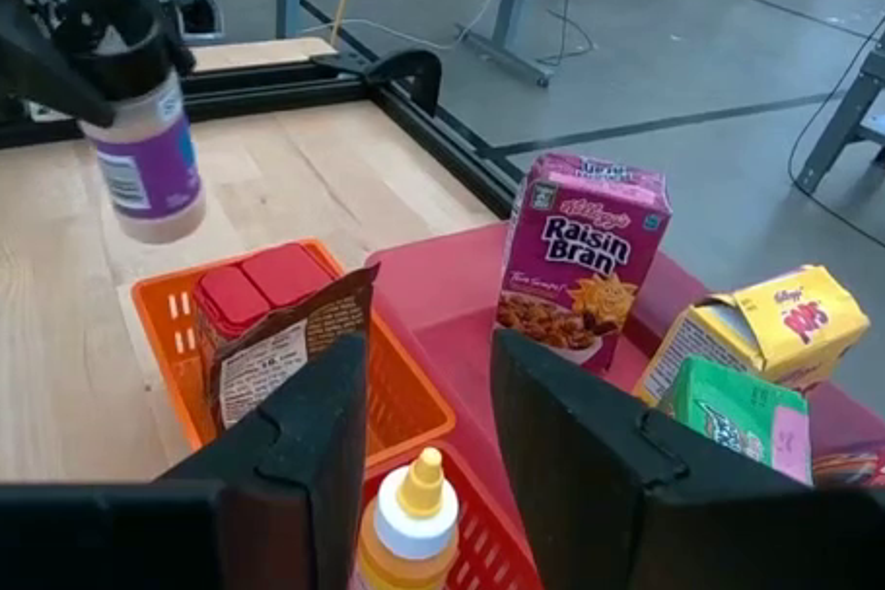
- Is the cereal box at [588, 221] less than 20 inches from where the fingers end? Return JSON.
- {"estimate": true}
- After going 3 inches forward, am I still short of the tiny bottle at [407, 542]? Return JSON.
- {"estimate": false}
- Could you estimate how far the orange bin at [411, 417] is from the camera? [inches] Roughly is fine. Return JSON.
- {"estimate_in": 12}
